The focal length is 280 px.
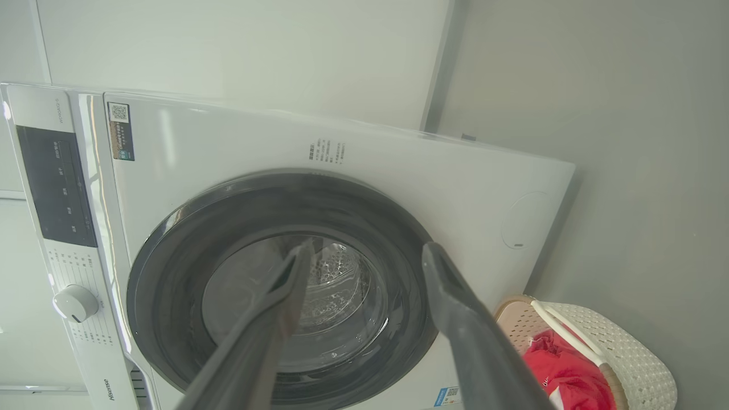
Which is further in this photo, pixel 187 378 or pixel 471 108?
pixel 471 108

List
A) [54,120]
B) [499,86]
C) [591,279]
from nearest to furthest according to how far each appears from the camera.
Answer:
[54,120], [591,279], [499,86]

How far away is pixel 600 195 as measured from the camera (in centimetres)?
45.5

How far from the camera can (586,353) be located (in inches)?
13.37

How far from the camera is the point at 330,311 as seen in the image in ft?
1.76

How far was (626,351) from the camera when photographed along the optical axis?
0.34m

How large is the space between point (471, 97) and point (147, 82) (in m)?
0.89

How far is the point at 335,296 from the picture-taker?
0.53 metres

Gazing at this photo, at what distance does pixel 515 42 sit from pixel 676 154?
0.42 meters

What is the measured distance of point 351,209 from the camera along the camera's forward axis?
374 millimetres

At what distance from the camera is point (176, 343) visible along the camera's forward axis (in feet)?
1.29

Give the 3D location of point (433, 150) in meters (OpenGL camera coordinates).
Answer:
(0.099, 0.109, -0.401)

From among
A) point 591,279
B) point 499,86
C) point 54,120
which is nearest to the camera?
point 54,120

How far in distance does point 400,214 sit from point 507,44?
55.9 centimetres

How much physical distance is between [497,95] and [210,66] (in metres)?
0.75

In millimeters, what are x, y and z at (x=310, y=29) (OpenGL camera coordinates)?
(-147, 538, -758)

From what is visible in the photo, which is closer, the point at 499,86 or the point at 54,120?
the point at 54,120

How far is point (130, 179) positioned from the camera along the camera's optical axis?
1.111 feet

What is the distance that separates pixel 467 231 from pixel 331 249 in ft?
0.77

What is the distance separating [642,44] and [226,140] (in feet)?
1.89

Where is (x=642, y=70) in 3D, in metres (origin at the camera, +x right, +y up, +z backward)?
(0.393, 0.221, -0.376)

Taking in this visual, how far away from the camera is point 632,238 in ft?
1.34

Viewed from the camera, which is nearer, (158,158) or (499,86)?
(158,158)
